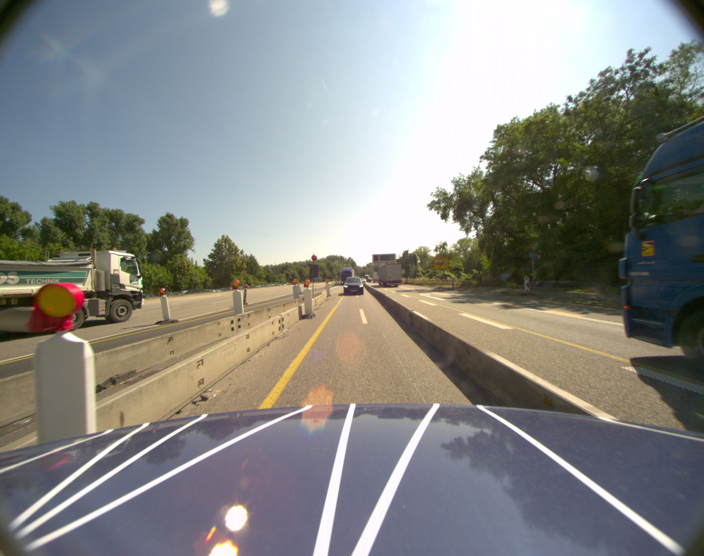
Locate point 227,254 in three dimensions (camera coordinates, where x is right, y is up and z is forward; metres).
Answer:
(-27.18, 5.59, 53.37)

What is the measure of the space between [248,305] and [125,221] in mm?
67486

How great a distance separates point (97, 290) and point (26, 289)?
2.18m

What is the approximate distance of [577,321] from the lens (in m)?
8.40

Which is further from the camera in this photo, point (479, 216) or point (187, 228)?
point (187, 228)

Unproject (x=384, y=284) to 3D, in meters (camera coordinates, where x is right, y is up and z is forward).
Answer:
(5.65, -0.64, 45.00)

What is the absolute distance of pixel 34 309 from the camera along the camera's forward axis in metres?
8.97

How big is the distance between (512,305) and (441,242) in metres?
47.8

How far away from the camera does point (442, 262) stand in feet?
126

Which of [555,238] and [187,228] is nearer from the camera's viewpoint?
[555,238]

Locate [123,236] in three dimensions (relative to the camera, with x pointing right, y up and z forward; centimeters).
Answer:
(-6068, 1171, 6519)

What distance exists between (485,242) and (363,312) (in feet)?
105

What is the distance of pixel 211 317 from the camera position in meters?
12.8

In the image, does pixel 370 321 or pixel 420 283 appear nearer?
pixel 370 321

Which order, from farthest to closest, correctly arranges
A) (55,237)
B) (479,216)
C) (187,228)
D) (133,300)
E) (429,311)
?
(187,228), (55,237), (479,216), (133,300), (429,311)

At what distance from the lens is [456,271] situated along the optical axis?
5235 centimetres

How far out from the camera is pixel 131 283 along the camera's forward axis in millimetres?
11877

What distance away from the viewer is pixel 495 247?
39449 mm

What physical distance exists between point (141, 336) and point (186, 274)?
130ft

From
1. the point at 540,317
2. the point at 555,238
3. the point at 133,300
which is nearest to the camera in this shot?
the point at 540,317

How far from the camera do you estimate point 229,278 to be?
190 feet

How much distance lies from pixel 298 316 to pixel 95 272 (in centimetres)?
956

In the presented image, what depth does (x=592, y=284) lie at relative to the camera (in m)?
16.4
